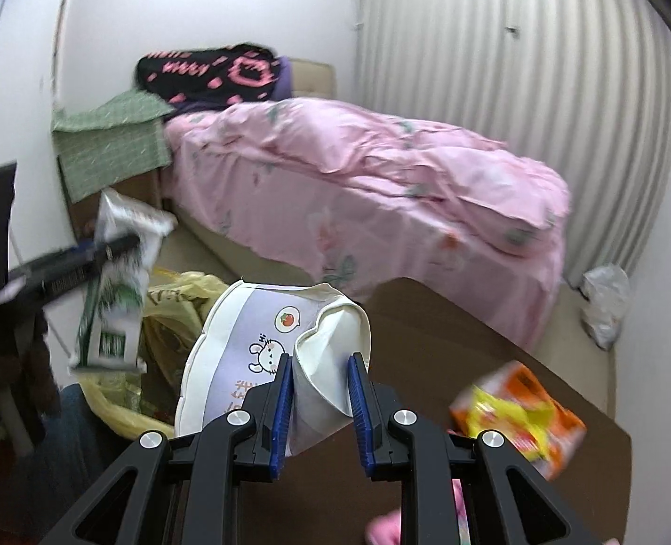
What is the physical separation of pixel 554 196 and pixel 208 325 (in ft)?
2.579

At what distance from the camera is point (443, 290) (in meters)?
0.502

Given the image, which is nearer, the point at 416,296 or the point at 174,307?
the point at 174,307

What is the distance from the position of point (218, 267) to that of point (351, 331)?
4.077 feet

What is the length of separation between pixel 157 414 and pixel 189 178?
1186 mm

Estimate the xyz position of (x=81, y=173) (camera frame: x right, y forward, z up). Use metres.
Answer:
(-1.269, 0.989, 0.534)

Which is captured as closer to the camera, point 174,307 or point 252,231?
point 174,307

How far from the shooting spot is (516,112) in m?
1.566

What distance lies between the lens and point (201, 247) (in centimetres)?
136.3

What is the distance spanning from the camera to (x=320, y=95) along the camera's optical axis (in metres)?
2.127

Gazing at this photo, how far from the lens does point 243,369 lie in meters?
0.128

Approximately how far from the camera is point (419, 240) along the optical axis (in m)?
0.513

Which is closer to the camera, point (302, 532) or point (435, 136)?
point (302, 532)

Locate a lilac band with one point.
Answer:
(244, 346)

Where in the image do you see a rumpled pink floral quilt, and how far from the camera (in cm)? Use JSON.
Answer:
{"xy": [367, 177], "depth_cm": 60.5}

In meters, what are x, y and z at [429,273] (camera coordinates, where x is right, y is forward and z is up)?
(0.172, 0.517, -0.001)

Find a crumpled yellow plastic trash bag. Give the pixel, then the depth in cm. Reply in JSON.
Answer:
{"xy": [179, 299], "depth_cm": 31.8}

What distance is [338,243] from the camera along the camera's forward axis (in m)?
0.663

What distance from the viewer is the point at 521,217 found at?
337 mm

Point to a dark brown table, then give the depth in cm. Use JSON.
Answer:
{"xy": [437, 346], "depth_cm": 33.9}

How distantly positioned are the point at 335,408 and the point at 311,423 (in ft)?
0.039
